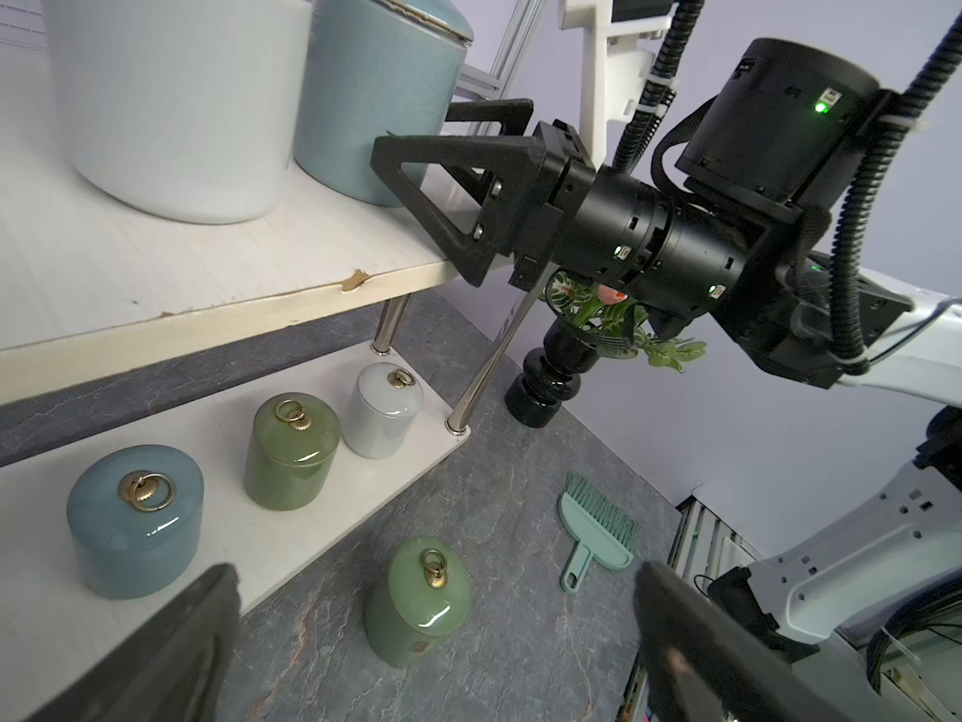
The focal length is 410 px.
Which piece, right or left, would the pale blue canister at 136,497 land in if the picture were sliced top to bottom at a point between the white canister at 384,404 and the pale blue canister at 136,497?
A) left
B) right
A) left

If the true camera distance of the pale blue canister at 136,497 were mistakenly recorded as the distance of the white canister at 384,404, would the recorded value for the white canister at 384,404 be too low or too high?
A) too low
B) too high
A) too low

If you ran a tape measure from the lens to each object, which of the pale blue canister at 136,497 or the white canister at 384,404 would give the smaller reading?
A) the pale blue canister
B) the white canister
A) the pale blue canister

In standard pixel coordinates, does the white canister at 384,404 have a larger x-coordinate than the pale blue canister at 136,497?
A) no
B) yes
B) yes

